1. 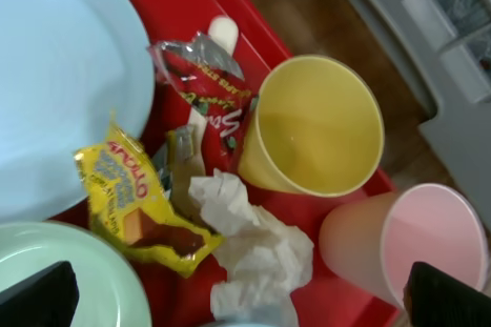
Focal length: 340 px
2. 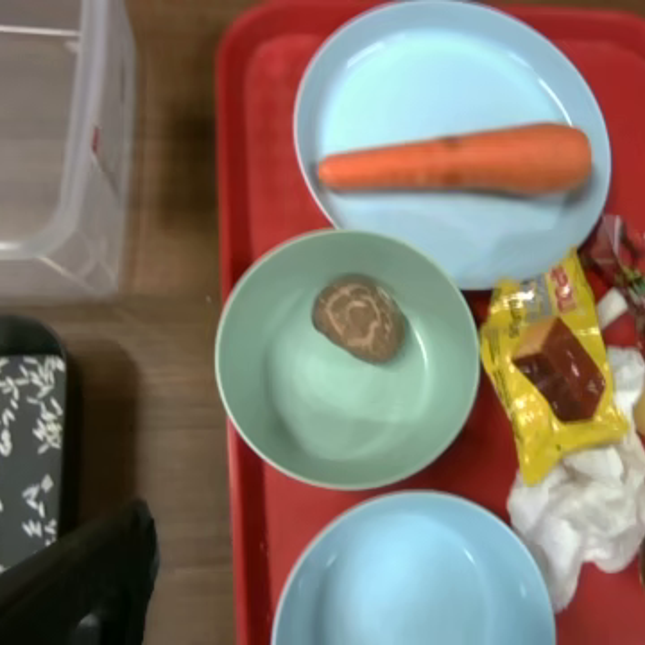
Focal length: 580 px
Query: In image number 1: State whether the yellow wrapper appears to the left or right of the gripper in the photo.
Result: left
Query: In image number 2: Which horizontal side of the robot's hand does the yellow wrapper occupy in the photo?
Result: right
